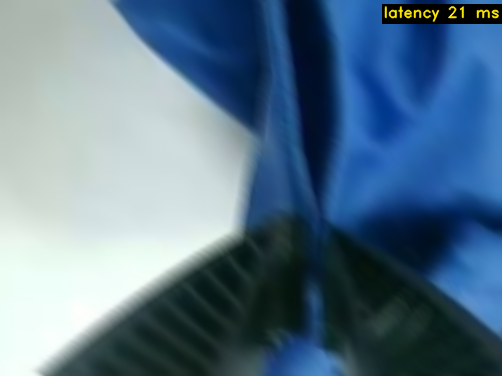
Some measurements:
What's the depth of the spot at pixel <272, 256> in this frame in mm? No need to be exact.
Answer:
126 mm
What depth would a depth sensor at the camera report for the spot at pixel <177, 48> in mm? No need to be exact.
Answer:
220 mm
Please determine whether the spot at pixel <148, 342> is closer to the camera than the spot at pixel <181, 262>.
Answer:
Yes
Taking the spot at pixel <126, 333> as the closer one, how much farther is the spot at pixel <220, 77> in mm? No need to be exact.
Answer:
116 mm
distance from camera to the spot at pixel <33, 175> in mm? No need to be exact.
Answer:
235 mm
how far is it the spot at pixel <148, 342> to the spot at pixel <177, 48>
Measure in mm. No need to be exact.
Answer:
127 mm
